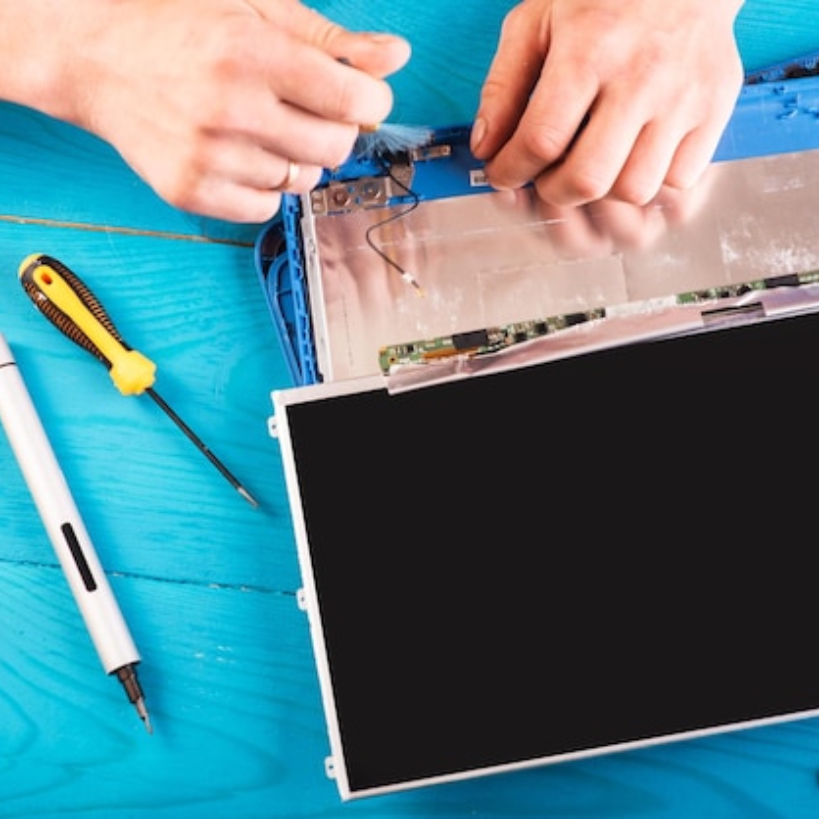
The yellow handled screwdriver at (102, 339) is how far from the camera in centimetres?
64.1
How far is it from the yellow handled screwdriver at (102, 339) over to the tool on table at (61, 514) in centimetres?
6.6
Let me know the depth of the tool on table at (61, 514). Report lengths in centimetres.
63.5
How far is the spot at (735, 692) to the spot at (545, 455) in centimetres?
10.2
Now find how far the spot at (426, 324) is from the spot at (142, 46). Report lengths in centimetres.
14.1
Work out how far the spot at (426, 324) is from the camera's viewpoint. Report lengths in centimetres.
62.6
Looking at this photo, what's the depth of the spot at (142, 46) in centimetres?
56.7
